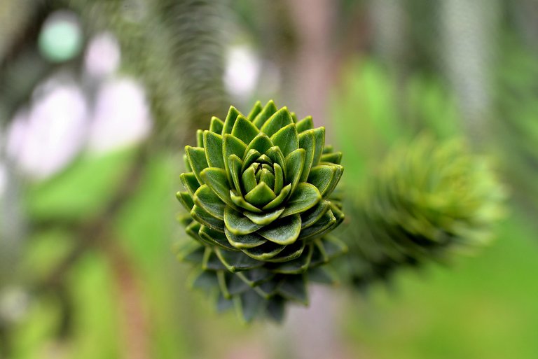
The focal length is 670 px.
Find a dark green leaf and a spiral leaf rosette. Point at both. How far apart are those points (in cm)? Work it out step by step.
Dark green leaf: pixel (308, 152), depth ≈ 27.7 cm
Spiral leaf rosette: pixel (261, 208), depth ≈ 28.4 cm
Difference in the image plane ≈ 3.1 cm
Depth difference = 28.4 - 27.7 = 0.7 cm
Total distance = √(difference in the image plane² + depth difference²) = √(3.1² + 0.7²) = 3.2 cm
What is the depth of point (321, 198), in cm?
27.5
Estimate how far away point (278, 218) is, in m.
0.28
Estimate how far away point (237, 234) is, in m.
0.28
